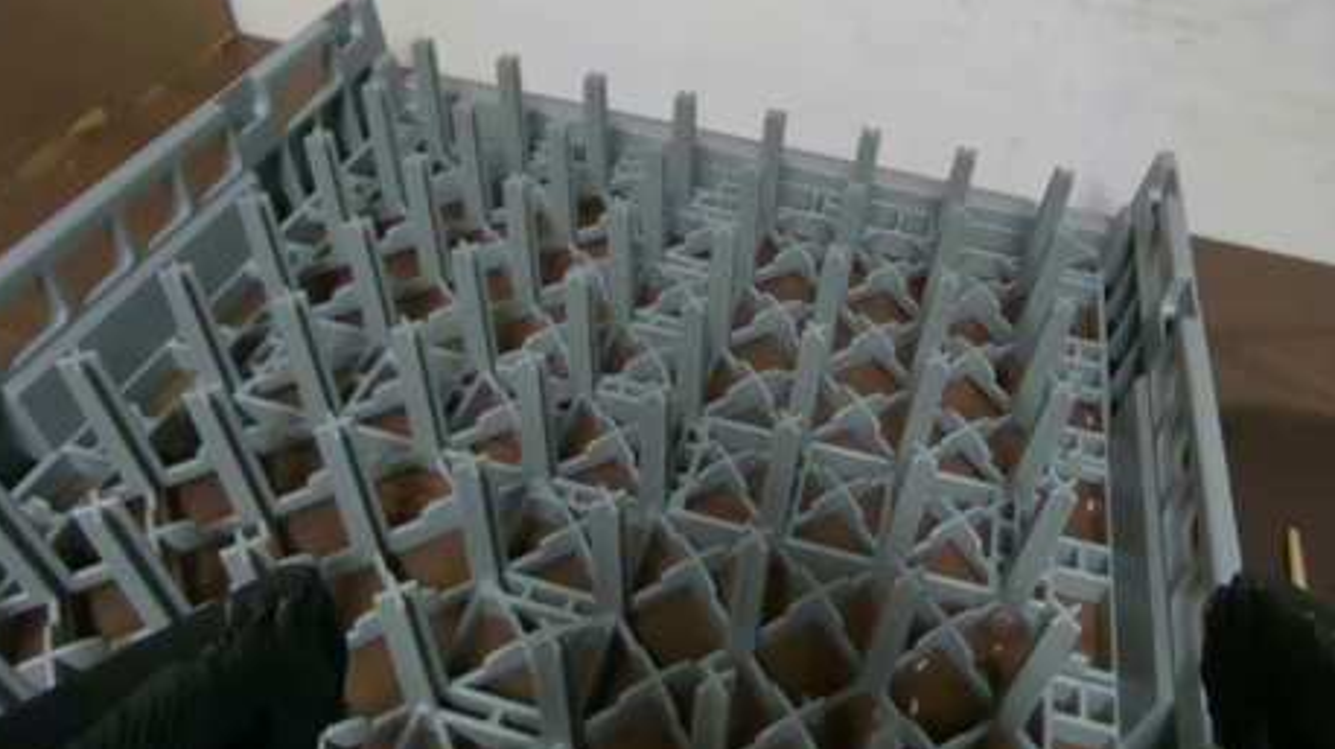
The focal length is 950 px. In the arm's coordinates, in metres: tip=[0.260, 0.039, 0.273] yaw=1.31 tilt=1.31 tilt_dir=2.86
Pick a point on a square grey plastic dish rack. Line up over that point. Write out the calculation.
Square grey plastic dish rack: at (712, 418)
Spot straight below the gripper: below the picture
Error right in the picture ≈ 0.001 m
Error up in the picture ≈ 0.252 m
Picture right, in the arm's axes = (cos(yaw), sin(yaw)) = (cos(1.31), sin(1.31)) = (0.258, 0.966)
Picture up, in the arm's axes = (-sin(yaw), cos(yaw)) = (-0.966, 0.258)
Move = error right × picture right + error up × picture up = 0.001 × (0.258, 0.966) + 0.252 × (-0.966, 0.258) = (-0.243, 0.066) m
New position = tip + move = (0.260, 0.039) + (-0.243, 0.066) = (0.017, 0.105) m
Length of the move = √((-0.243)² + 0.066²) = 0.252 m
Lined up before the move (within 0.02 m)? 0.252 ≥ 0.02, so no
